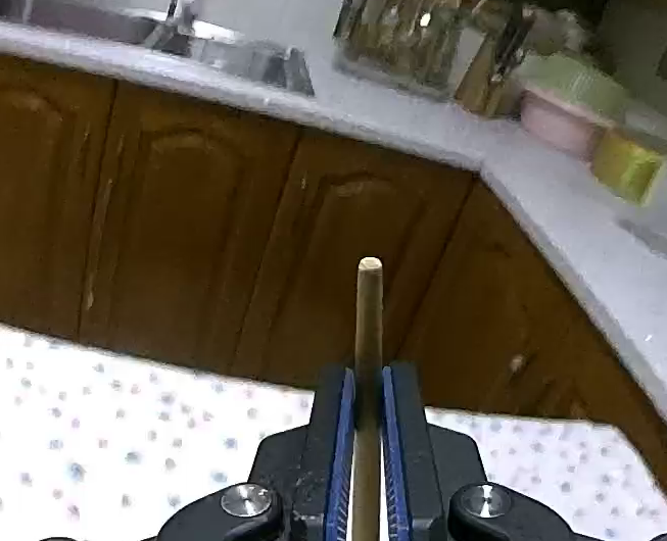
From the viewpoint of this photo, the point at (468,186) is 124 centimeters away.
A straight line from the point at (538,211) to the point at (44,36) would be 94 centimeters long.
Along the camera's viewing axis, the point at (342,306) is 135 centimeters out.
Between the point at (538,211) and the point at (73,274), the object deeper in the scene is the point at (73,274).
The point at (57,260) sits 122 centimeters from the camera.
